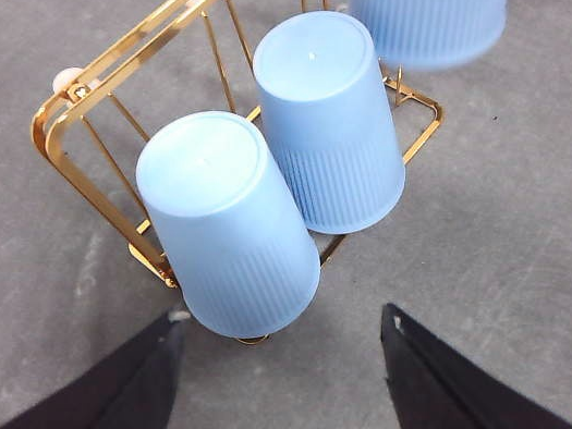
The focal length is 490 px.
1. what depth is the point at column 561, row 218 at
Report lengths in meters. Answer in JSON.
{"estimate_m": 0.326}
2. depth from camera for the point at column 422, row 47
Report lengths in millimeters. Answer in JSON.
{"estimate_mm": 253}
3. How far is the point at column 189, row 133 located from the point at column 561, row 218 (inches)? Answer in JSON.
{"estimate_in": 9.9}
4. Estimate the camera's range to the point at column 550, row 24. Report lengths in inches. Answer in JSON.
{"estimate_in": 15.9}
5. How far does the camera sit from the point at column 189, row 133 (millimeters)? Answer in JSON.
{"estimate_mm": 218}
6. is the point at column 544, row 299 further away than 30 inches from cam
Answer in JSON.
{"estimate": false}
